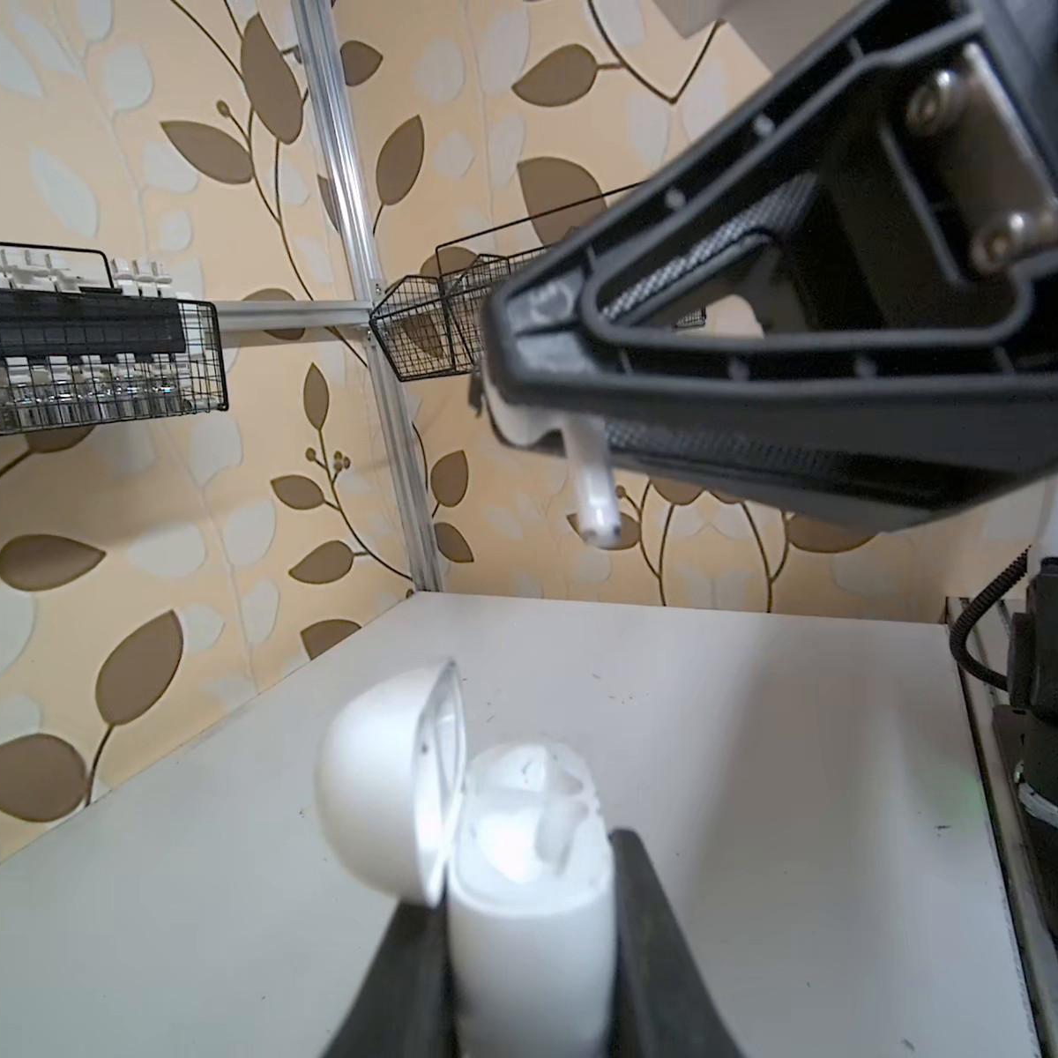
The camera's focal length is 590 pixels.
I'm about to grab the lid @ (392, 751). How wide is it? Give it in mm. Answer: 20
